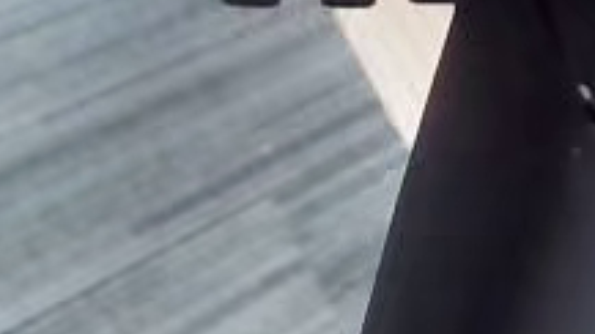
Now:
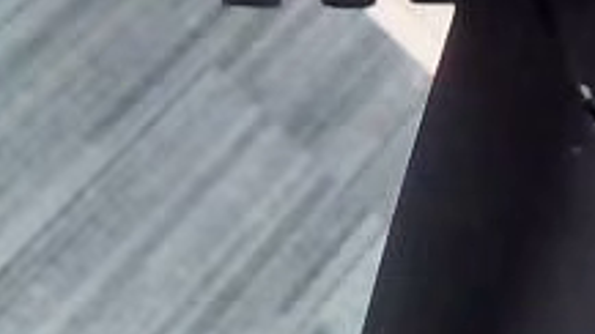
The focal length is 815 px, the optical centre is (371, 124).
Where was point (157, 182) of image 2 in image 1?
[181, 293]
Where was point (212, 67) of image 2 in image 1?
[270, 196]
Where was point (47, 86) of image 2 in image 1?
[114, 168]
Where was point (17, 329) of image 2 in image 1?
out of view
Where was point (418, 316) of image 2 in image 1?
on the gripper
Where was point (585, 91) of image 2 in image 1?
on the gripper
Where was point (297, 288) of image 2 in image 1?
out of view
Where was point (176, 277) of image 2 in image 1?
out of view
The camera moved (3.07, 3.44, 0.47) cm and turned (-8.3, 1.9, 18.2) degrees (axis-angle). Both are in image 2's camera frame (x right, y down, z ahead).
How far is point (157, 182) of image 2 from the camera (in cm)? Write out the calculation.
In image 1: (181, 293)
Lens distortion: small
Without the rotation = (181, 293) rotated by (8.3, -1.9, -18.2) degrees = (201, 229)
Shift in y = 229 - 182 = 47 px
Pixels from centre = 229 - 124 = 105 px
Depth = (focal length * move down - pixels from centre * move ahead) / shift = (815 * 3.44 - 105 * 0.47) / 47 = (2803.6 - 49.35) / 47 = 2754.25 / 47 = 58.6 cm
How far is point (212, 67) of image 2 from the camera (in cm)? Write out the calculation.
In image 1: (270, 196)
Lens distortion: small
Without the rotation = (270, 196) rotated by (8.3, -1.9, -18.2) degrees = (252, 112)
Shift in y = 112 - 67 = 45 px
Pixels from centre = 112 - 124 = -12 px
Depth = (focal length * move down - pixels from centre * move ahead) / shift = (815 * 3.44 - (-12) * 0.47) / 45 = (2803.6 - (-5.64)) / 45 = 2809.24 / 45 = 62.4 cm
